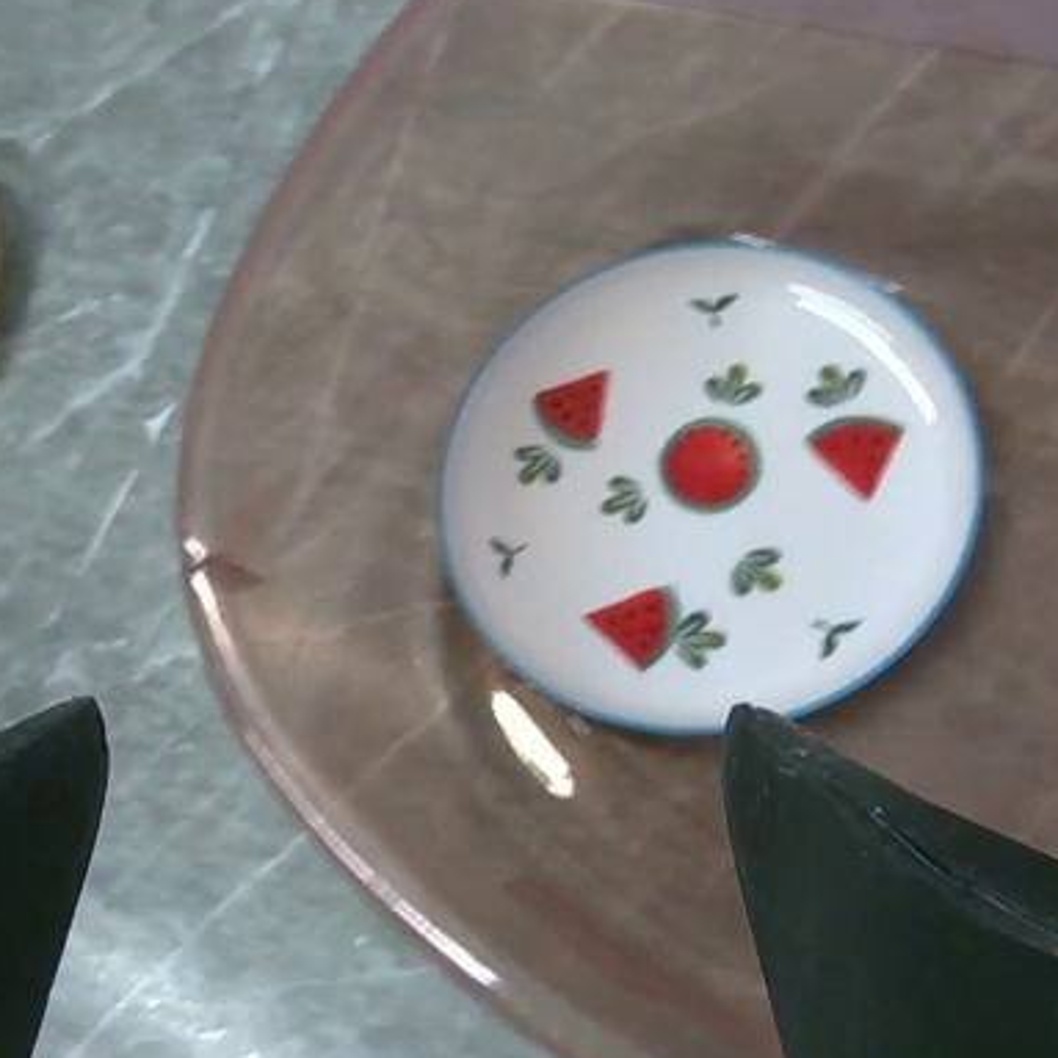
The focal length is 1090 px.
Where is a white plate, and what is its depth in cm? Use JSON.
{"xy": [716, 457], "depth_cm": 43.3}
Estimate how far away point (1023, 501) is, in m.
0.405
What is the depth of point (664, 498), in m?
0.434
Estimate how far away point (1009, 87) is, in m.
0.460
